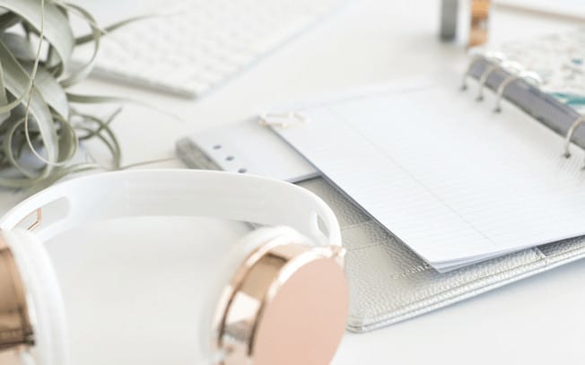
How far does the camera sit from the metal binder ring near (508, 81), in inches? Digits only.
25.3
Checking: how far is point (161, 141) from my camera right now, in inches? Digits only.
25.6
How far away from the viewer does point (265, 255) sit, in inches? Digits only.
18.1
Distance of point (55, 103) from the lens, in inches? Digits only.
23.3
